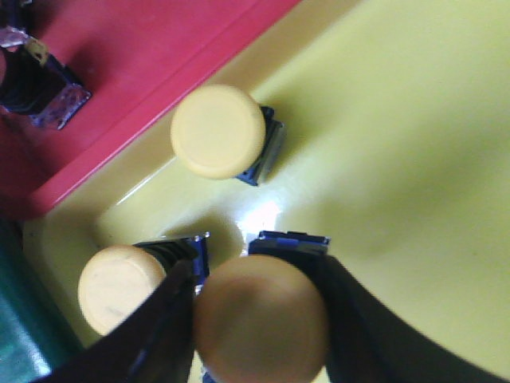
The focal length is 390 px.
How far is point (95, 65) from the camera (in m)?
0.251
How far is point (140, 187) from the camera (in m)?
0.244
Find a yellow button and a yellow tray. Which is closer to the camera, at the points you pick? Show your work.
Yellow button: at (218, 125), depth ≈ 15.5 cm
Yellow tray: at (388, 91), depth ≈ 21.5 cm
Comparison: 15.5 < 21.5
Closer to the camera: yellow button
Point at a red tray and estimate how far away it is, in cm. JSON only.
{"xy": [140, 53], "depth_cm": 24.6}
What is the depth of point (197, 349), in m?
0.072
